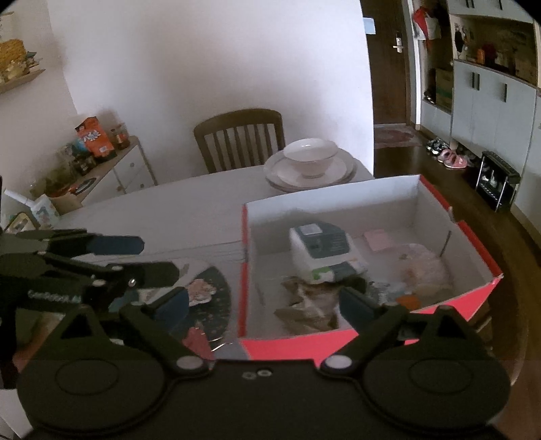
Please report the distance between the lens and the surface at [280, 89].
A: 109 cm
B: 29 cm
C: 45 cm
D: 70 cm
A
Straight-line distance, the surface at [369, 97] to the surface at [316, 31]?
A: 87 cm
B: 44 cm
B
Which is the more distant of the surface at [394, 261] and the surface at [146, 308]?
A: the surface at [146, 308]
B: the surface at [394, 261]
B
closest to cam between the surface at [384, 189] and the surface at [316, 31]?
A: the surface at [384, 189]
B: the surface at [316, 31]
A
Tell me: the surface at [430, 148] or the surface at [369, 97], which is nearer the camera?
A: the surface at [369, 97]
B: the surface at [430, 148]
A
